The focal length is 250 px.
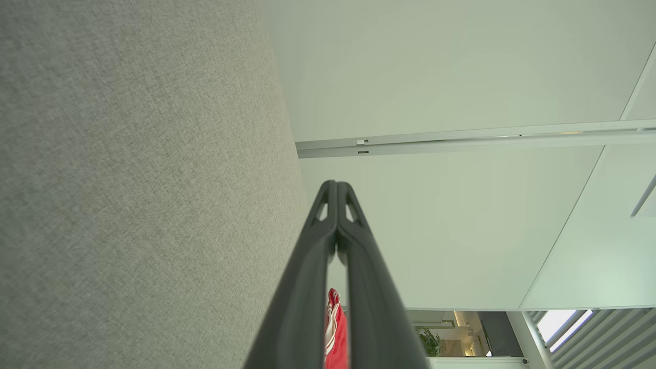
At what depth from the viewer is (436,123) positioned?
0.713 m

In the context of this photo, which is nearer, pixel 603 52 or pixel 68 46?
pixel 68 46

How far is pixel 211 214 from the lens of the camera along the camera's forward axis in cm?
19.9

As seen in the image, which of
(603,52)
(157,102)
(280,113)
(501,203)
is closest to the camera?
(157,102)

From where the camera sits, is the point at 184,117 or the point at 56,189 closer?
the point at 56,189

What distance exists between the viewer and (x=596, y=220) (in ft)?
2.596

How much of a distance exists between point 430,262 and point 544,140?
1.911 feet

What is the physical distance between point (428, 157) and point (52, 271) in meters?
0.782

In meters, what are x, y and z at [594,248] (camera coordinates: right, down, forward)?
(0.949, 0.252, 0.855)

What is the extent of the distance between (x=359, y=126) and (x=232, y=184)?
0.571m

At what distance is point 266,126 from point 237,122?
0.072 meters

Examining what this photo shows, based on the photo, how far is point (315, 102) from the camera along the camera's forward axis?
0.714 m

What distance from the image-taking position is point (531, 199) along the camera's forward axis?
2.592ft

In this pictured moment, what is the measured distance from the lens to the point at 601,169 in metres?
0.704

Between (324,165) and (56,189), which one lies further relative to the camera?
(324,165)

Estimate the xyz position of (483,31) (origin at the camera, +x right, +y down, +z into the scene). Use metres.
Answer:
(0.370, -0.353, 0.587)

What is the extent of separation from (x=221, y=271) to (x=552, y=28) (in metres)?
0.837

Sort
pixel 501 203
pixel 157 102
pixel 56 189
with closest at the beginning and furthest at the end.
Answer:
pixel 56 189 → pixel 157 102 → pixel 501 203

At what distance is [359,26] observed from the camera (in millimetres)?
592

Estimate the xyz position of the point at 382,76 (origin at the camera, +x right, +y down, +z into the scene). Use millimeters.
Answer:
(140, -267, 655)

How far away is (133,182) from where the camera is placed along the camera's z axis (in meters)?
0.136

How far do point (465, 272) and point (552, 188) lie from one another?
452 mm

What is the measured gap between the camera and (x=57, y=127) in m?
0.101
